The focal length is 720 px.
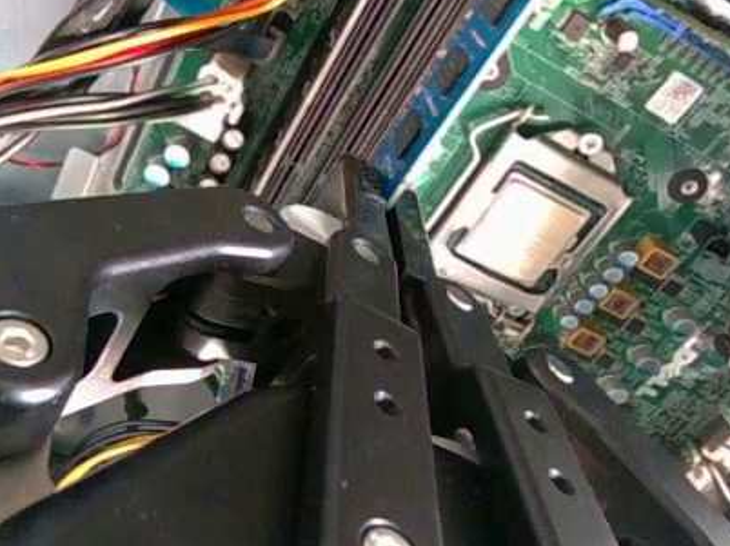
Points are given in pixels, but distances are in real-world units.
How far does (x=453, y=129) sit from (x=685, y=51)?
0.068 metres

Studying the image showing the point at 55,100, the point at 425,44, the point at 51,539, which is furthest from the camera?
the point at 425,44

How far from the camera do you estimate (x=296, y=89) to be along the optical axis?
0.203 meters

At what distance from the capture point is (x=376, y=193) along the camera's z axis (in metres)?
0.160

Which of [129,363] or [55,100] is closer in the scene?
[129,363]

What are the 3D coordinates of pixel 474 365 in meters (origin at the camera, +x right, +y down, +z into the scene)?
(0.016, 0.013, 0.106)

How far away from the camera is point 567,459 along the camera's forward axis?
0.306 feet

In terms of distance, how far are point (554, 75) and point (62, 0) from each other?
0.150 metres

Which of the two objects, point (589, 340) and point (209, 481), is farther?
point (589, 340)

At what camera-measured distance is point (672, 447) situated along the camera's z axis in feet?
0.956

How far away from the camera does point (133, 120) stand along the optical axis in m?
0.170

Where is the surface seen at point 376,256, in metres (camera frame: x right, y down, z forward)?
(0.002, -0.003, 0.129)

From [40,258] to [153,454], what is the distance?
29mm

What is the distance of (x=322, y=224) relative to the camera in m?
0.141

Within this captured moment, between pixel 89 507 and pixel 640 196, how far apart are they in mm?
207

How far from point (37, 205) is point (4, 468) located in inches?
1.41

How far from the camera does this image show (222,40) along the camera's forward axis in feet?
0.541

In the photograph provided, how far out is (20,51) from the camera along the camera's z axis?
0.219 metres

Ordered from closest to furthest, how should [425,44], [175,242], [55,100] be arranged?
[175,242], [55,100], [425,44]

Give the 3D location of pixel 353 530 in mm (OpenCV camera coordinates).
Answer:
(-1, 24, 67)

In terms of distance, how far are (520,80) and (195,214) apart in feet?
0.436

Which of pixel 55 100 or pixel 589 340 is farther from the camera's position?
pixel 589 340

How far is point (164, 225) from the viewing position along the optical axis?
103 millimetres
